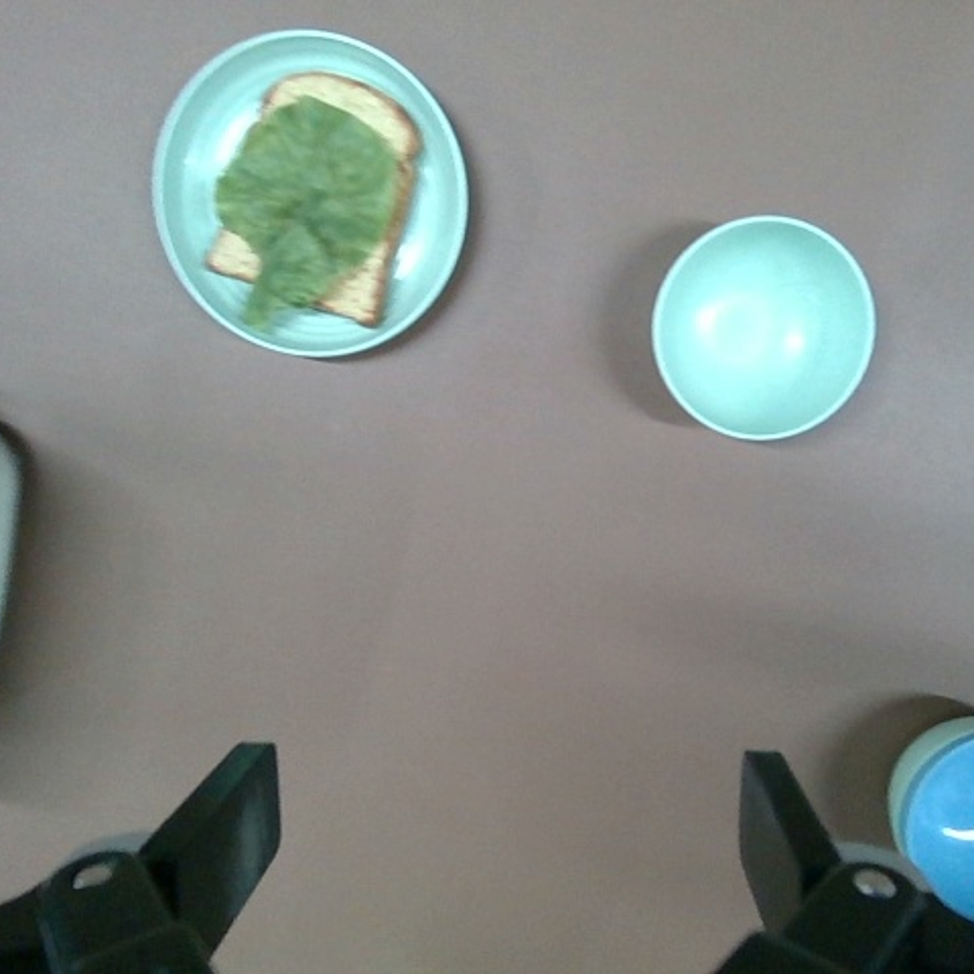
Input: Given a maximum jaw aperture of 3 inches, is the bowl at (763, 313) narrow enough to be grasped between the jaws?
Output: no
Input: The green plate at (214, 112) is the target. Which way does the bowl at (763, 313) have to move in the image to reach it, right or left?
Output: left
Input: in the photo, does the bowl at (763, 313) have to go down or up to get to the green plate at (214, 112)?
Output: up
